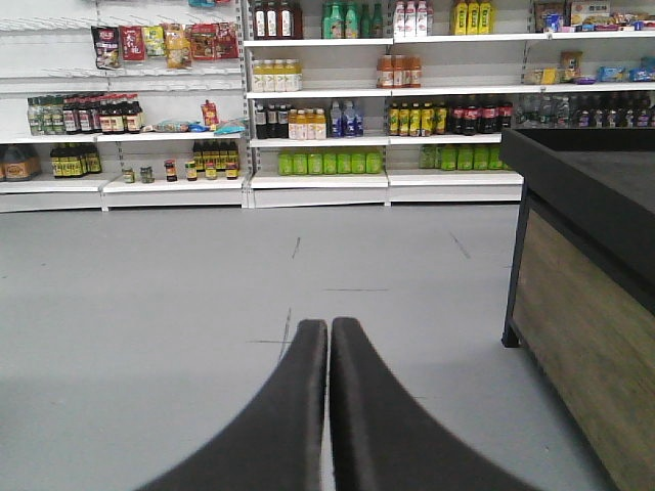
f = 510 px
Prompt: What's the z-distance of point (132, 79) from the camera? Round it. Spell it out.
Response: eleven feet

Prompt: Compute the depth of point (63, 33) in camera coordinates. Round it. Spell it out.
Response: eleven feet

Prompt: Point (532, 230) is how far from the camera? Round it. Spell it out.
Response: five feet

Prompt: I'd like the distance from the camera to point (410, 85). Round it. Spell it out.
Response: ten feet

